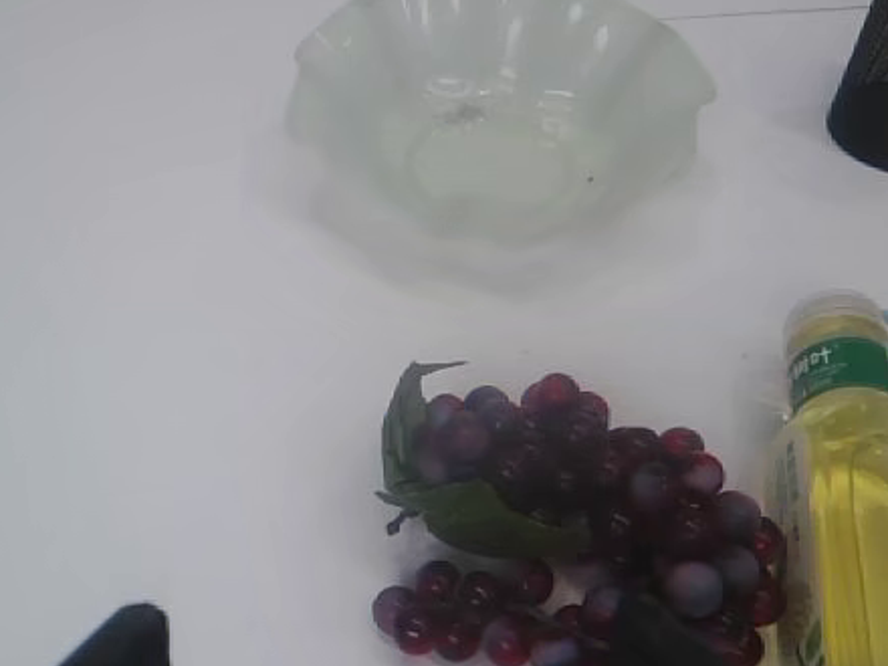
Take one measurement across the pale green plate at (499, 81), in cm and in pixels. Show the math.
Actual span ≈ 20.7 cm
Opposite edges: (294, 90), (694, 126)
Span in the image = √((694 − 294)² + (126 − 90)²) = 402 px
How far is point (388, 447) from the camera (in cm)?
38.0
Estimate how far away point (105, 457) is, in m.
0.452
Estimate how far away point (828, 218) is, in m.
0.532
